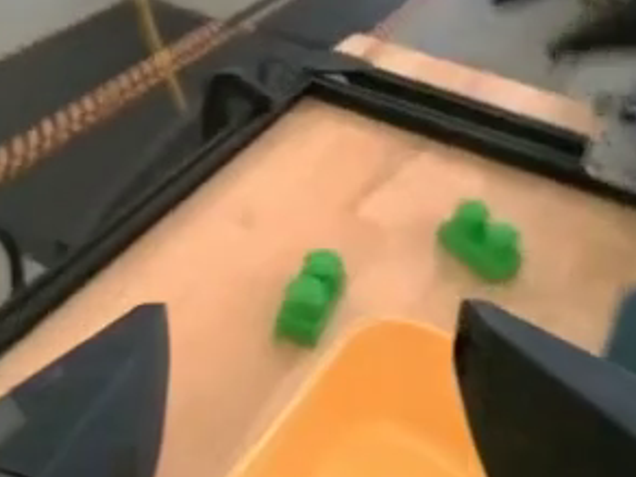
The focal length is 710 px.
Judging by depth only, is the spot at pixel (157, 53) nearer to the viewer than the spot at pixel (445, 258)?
No
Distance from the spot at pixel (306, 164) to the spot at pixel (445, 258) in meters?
0.16 m
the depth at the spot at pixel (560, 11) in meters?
3.44 m
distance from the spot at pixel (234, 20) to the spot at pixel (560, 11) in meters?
1.59 m
